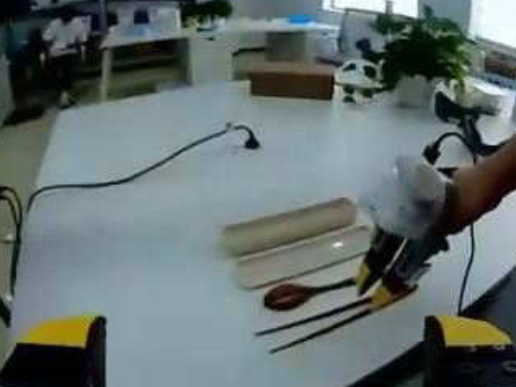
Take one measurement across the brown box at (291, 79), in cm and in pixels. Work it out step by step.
Actual size ≈ 30.0 cm
Edge pixels: (248, 77), (333, 82)
Size in pixels = √((333 − 248)² + (82 − 77)²) = 85 px
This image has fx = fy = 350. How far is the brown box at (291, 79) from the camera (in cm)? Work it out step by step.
Distance = focal length × actual size / size in pixels = 350 × 30.0 / 85 = 123.5 cm
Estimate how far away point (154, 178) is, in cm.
70.7
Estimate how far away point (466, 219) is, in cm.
31.9
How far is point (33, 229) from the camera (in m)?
0.529
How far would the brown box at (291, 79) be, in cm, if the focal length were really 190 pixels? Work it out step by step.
Distance = focal length × actual size / size in pixels = 190 × 30.0 / 85 = 67.1 cm
